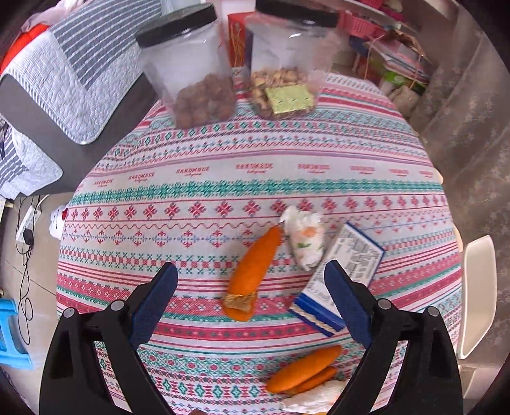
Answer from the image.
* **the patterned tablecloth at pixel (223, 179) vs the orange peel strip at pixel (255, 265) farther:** patterned tablecloth
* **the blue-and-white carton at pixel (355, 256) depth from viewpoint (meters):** 0.17
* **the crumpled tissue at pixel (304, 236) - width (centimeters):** 3
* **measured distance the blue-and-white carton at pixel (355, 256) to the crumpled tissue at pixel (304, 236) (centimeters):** 6
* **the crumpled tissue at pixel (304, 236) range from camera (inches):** 7
